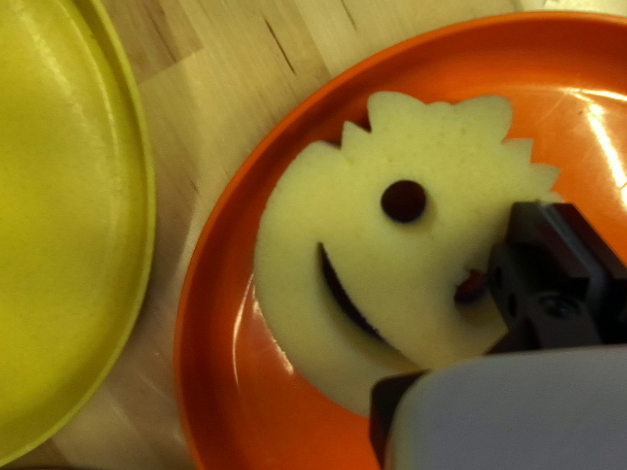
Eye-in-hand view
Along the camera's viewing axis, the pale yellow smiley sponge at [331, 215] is 163 mm out.
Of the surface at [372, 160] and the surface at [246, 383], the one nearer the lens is the surface at [372, 160].
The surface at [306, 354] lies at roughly 170 mm from the camera.
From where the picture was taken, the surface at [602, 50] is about 172 mm away.
